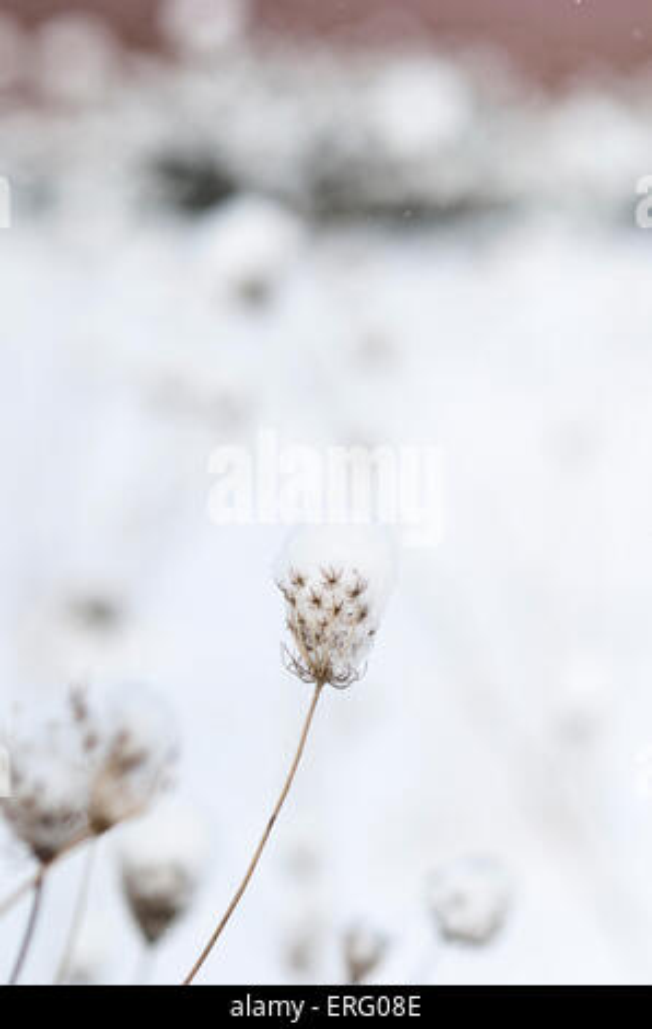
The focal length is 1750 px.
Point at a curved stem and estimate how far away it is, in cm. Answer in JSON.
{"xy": [261, 841], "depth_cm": 70.0}
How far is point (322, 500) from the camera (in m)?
1.004
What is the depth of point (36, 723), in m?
0.737
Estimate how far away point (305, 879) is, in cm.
102.8
